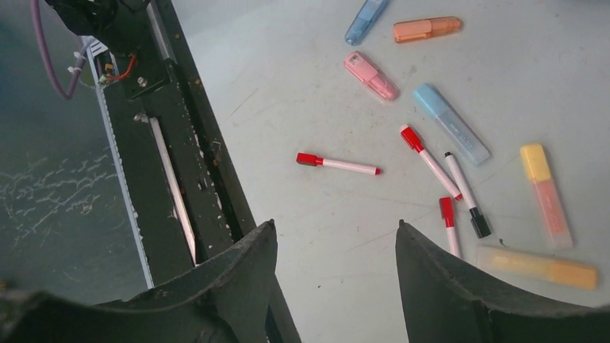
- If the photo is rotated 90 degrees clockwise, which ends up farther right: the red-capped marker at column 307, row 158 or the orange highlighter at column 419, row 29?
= the orange highlighter
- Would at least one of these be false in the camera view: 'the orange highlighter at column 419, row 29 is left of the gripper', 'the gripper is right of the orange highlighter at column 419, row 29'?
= yes
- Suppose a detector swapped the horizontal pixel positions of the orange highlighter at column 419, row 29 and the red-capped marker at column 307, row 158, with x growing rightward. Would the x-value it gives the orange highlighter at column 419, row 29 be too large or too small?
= too small
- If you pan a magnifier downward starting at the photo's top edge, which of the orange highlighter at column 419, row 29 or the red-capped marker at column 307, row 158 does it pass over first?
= the orange highlighter
